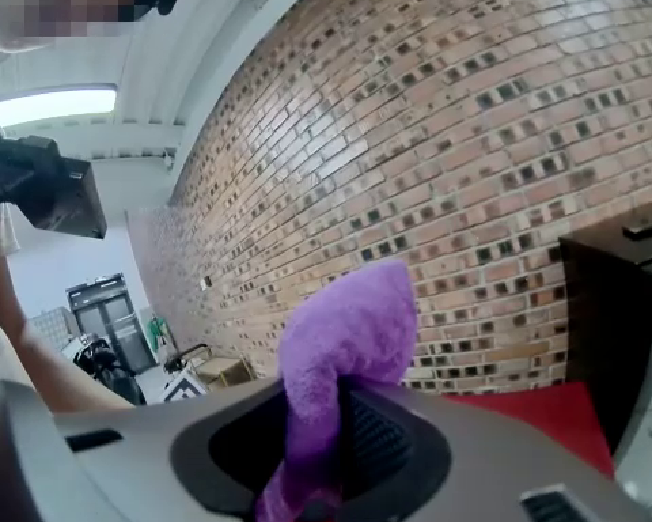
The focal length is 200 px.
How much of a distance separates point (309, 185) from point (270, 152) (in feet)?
0.973

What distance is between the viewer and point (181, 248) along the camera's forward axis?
1.931 meters

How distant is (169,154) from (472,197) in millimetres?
2491

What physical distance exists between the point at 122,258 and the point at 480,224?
7.042m

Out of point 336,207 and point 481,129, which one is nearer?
point 481,129

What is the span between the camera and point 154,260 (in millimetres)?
3058

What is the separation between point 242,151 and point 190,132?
830mm

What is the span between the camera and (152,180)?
5.302 feet

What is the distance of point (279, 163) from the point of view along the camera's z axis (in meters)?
0.912

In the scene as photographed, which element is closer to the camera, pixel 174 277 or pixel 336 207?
pixel 336 207

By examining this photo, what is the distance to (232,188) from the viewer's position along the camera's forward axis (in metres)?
1.159

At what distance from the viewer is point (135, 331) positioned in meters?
4.150

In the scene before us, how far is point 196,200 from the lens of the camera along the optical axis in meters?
1.491

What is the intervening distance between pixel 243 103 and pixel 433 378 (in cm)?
166.6

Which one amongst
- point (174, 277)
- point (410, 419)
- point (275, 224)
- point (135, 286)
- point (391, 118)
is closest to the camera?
point (410, 419)

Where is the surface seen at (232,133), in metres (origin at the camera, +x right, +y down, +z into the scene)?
(-0.551, -0.776, 1.056)

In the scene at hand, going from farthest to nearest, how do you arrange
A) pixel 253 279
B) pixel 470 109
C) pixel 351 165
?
pixel 253 279 → pixel 351 165 → pixel 470 109

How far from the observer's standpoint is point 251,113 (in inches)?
36.92

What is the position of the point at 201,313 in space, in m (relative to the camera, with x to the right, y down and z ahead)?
(-1.389, 0.581, 2.009)

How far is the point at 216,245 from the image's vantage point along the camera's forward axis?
1.431 m

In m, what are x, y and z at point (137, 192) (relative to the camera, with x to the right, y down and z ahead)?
(-1.863, -0.713, 1.528)

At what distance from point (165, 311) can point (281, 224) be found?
4287 millimetres

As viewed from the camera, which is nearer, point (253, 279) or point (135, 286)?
point (253, 279)
